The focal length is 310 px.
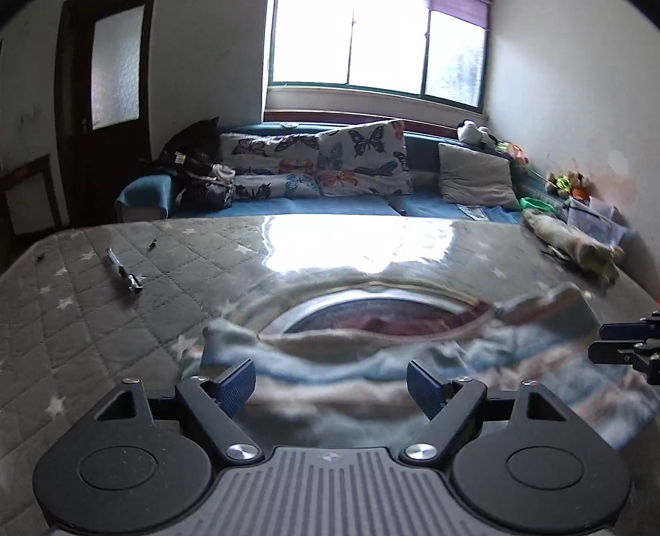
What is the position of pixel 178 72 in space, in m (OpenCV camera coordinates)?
(-0.973, -1.375, 1.393)

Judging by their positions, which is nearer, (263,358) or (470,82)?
(263,358)

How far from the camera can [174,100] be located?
1.492 metres

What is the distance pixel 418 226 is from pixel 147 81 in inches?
80.19

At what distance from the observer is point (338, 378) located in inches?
8.29

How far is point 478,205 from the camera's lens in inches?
68.53

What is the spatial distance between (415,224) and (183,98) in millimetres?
1853

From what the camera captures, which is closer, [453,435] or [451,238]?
[453,435]

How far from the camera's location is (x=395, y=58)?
214.6 centimetres

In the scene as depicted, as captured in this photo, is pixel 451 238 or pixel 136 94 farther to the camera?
pixel 136 94

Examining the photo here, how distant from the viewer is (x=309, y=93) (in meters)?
2.141

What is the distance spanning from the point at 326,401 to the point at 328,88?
8.570 feet

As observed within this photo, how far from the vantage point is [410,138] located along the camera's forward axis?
5.833 ft

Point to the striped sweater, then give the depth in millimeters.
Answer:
[330,384], 206 millimeters

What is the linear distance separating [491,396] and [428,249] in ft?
1.116

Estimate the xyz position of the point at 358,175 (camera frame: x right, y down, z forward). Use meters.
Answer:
(0.151, -0.668, 1.696)

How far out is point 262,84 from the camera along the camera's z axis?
1573mm

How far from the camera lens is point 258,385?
199 millimetres

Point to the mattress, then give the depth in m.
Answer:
(103, 297), 0.266 m
